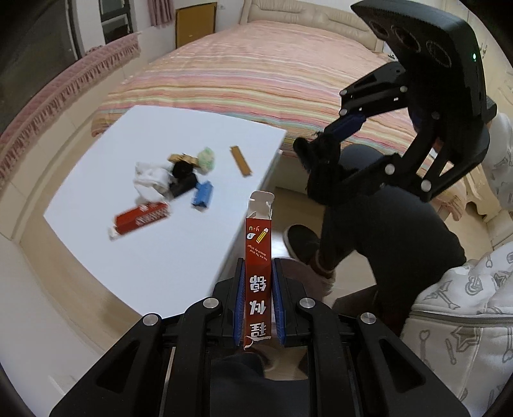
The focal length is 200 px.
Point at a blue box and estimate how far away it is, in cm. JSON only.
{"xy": [203, 193], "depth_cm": 24.2}
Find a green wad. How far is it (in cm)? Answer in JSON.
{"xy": [207, 158], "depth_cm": 26.4}
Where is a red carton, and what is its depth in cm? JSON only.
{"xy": [141, 218], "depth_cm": 21.9}
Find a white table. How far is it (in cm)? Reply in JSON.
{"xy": [167, 135], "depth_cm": 30.8}
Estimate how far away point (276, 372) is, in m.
0.511
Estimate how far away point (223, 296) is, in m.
0.084
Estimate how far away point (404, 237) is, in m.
0.232
